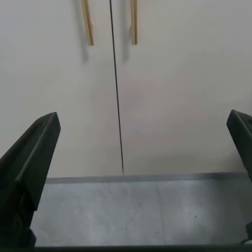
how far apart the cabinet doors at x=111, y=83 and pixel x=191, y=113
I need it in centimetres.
22.5cm.

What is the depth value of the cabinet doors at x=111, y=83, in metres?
0.526m.

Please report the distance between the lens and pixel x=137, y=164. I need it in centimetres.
74.6cm.

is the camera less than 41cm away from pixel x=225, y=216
No.

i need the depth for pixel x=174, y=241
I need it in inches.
29.0in.

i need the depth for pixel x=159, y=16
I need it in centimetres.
42.6cm.

